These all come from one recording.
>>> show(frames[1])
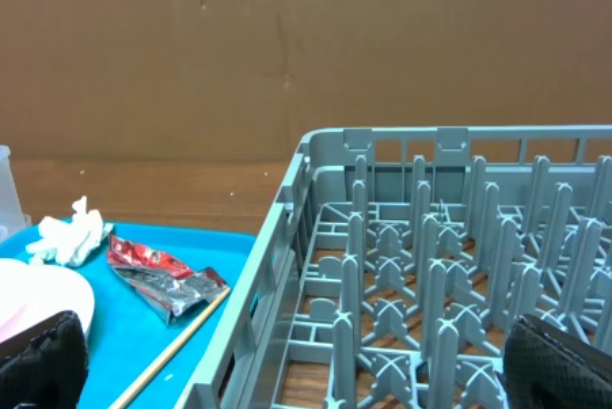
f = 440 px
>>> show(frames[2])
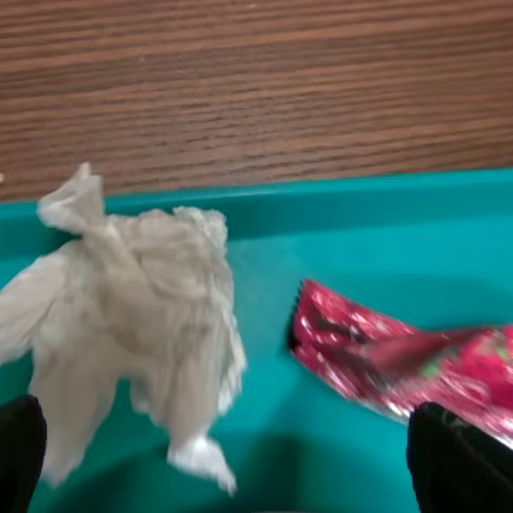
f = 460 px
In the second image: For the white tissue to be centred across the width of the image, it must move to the right.
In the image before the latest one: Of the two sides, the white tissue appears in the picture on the left.
